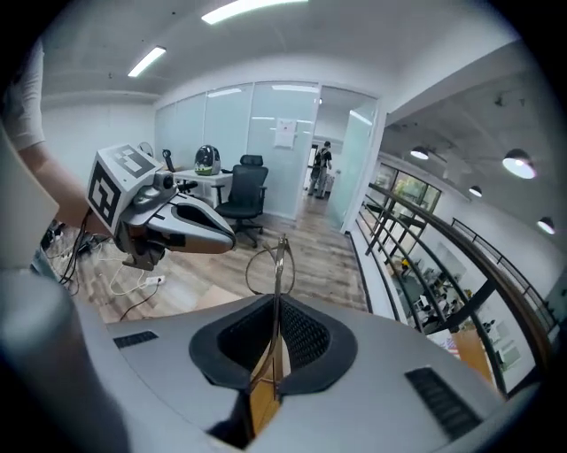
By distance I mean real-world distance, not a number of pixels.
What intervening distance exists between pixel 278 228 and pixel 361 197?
149.3cm

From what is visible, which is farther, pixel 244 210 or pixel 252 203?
pixel 252 203

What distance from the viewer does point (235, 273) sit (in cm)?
125.8

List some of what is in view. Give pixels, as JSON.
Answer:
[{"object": "glasses", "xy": [280, 265]}]

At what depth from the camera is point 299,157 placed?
2.022m

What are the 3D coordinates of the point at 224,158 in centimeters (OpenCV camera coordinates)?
(-115.5, -134.0, 232.7)

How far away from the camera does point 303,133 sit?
72.25 inches

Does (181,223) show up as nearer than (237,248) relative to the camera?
Yes

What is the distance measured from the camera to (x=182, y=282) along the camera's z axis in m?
1.021

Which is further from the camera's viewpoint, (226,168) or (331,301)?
(226,168)

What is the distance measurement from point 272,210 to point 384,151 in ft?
14.117

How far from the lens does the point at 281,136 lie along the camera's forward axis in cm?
193.2

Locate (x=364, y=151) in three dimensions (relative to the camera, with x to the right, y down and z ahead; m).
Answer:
(1.282, -1.200, 1.771)

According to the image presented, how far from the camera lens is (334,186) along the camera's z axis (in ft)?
9.299

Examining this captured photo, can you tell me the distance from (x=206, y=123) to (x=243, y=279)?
9.726 feet

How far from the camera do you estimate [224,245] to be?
15.2 centimetres

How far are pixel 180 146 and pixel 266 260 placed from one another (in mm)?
3362

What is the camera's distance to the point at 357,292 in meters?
1.263
